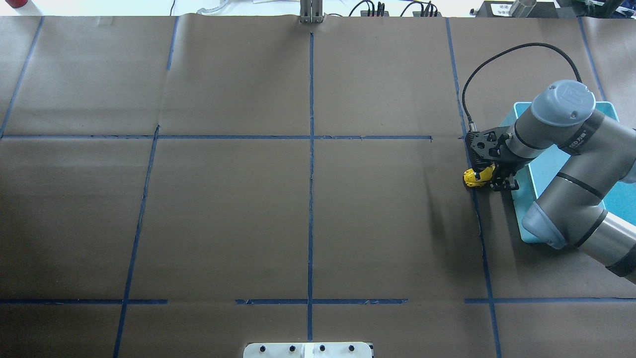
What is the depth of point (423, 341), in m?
0.732
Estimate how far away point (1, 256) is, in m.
0.780
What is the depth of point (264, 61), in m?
0.981
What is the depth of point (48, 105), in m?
0.926
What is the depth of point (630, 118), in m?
0.933
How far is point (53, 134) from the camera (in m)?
0.894
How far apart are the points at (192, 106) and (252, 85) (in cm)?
16.9
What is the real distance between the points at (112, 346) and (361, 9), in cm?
117.7
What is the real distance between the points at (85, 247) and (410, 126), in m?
0.831
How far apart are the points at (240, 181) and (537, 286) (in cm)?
72.1
